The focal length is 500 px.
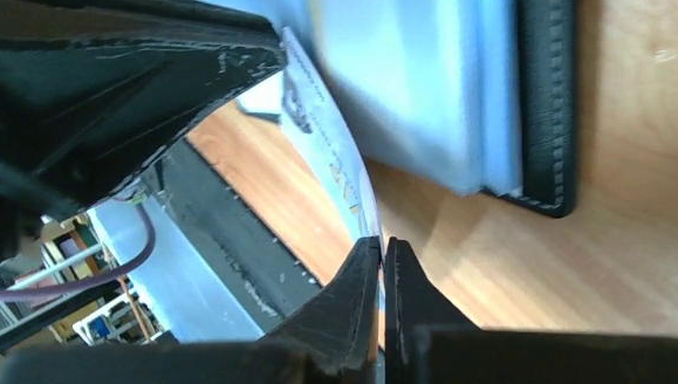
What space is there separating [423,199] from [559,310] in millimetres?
52

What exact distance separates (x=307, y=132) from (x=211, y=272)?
0.833 ft

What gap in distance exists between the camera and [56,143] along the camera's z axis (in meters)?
0.148

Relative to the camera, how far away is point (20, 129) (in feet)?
0.473

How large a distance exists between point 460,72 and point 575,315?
0.074m

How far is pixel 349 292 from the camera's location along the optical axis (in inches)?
3.87

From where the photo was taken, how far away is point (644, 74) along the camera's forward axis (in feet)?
0.292

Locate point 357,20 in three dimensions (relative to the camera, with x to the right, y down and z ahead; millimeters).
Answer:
(5, -45, 131)

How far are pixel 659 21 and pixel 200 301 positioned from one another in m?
0.463

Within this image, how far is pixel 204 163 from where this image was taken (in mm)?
308

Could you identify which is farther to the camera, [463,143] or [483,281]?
[483,281]

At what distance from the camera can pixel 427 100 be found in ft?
0.400

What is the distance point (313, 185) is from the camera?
21.5 centimetres

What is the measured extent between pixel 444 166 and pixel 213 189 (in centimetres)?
21.3

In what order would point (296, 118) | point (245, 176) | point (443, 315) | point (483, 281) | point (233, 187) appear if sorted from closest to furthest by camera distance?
point (443, 315) → point (483, 281) → point (296, 118) → point (245, 176) → point (233, 187)

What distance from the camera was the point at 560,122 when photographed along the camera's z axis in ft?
0.330

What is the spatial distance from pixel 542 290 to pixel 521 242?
0.015 m

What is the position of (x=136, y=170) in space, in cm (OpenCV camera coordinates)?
(-6.5, -0.7, 16.8)

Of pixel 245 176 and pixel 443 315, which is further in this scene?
pixel 245 176

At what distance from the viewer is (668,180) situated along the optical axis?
0.094m

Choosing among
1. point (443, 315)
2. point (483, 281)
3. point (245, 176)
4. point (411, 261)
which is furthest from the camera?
point (245, 176)

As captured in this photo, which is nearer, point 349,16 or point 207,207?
point 349,16

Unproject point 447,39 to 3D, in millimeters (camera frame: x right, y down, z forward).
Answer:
(24, -34, 108)
